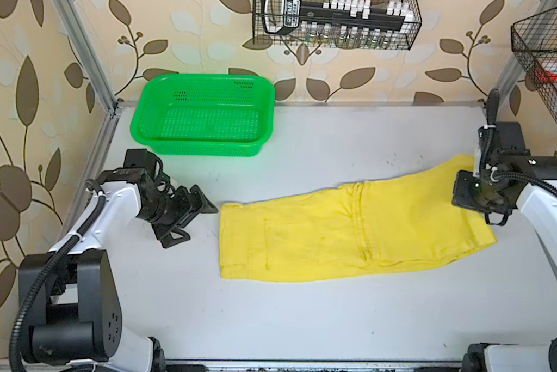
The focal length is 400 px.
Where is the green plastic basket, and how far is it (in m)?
(178, 114), 1.205 m
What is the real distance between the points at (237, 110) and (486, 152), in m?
0.729
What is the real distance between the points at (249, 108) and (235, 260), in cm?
48.9
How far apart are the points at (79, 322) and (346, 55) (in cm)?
91.9
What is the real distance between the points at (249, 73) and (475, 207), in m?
0.710
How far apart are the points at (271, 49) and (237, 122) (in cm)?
23.6
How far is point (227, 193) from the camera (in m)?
1.073
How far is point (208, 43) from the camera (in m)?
1.097
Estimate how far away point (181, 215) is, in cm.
78.0
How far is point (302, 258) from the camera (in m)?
0.904
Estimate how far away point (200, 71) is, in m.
1.171
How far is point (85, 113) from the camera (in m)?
1.165
